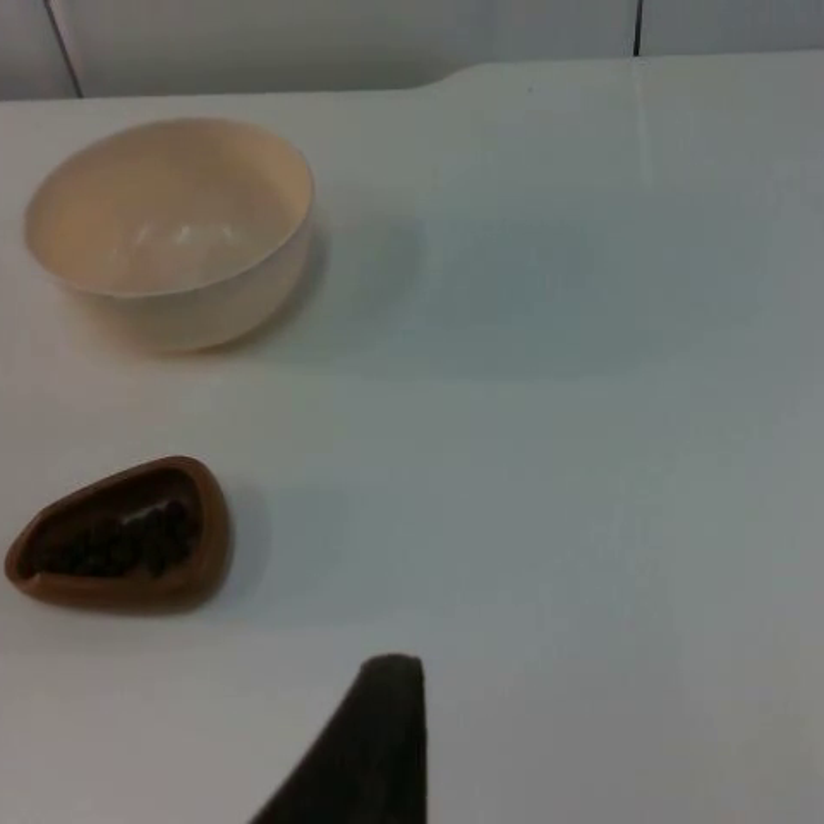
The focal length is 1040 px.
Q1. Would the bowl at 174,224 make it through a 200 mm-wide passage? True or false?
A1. true

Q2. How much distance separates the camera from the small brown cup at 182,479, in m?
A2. 0.481 m

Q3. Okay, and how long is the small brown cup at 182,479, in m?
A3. 0.092 m

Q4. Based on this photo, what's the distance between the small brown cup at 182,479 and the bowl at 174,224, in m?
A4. 0.190 m

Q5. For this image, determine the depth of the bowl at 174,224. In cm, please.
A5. 60.2 cm

